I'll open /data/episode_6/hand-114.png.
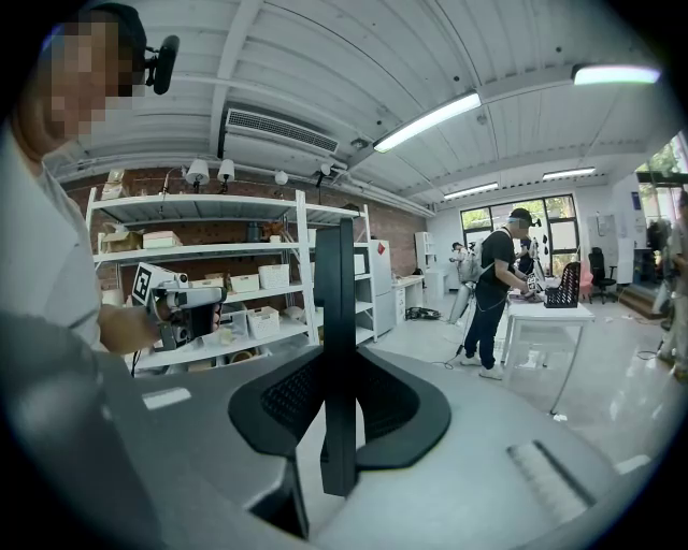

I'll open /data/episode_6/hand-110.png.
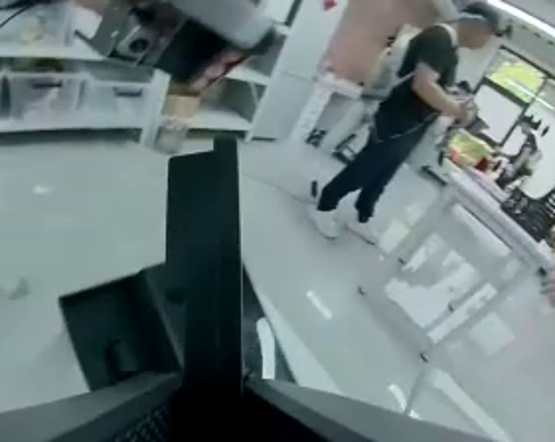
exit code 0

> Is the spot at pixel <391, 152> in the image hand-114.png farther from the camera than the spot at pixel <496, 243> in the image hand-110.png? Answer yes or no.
yes
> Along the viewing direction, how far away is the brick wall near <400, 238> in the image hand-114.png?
4.00 metres
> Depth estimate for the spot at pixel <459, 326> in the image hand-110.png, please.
1.40 metres
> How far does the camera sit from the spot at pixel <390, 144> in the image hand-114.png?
1.53 metres
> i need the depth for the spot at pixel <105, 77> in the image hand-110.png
1.44 metres
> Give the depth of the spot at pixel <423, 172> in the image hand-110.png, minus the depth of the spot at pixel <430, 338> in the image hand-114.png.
3.02 metres
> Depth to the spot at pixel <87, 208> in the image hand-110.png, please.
1.28 metres
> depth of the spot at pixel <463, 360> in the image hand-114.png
1.46 metres
